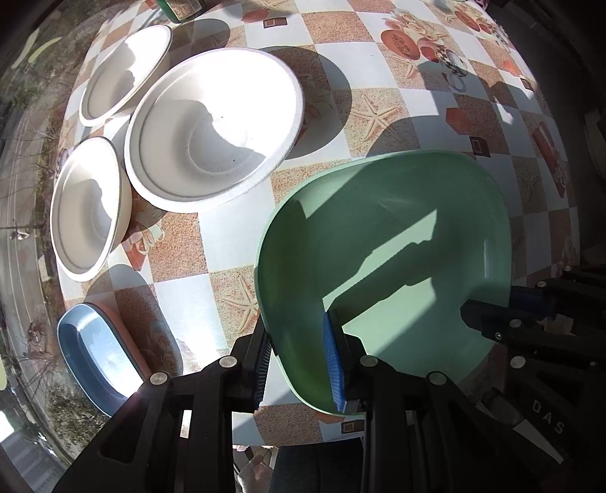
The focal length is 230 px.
Operator: how far away is the spot at pixel x=170, y=389 from the camera in this shot
Use a full sentence.
Robot: From where the picture was taken, the spot at pixel x=170, y=389 is about 6.1 cm away.
Operator: Tell me the distance from the viewpoint to the spot at pixel x=241, y=253. Use a full sentence.
Robot: From the viewpoint of this photo, the spot at pixel x=241, y=253 is 14.5 cm away.
Operator: Report the depth value at the spot at pixel x=233, y=405. Use a full sentence.
Robot: Measured from the camera, the spot at pixel x=233, y=405 is 6.4 cm away.
Operator: What distance separates the spot at pixel x=224, y=261 from the camera? Use a full sentence.
Robot: From where the picture was taken, the spot at pixel x=224, y=261 is about 14.6 cm away.
Operator: Measure the straight-line distance from the spot at pixel x=224, y=261 to the spot at pixel x=98, y=239. Use a full sentence.
Robot: The spot at pixel x=98, y=239 lies at a distance from the spot at pixel x=224, y=261 of about 12.9 cm.
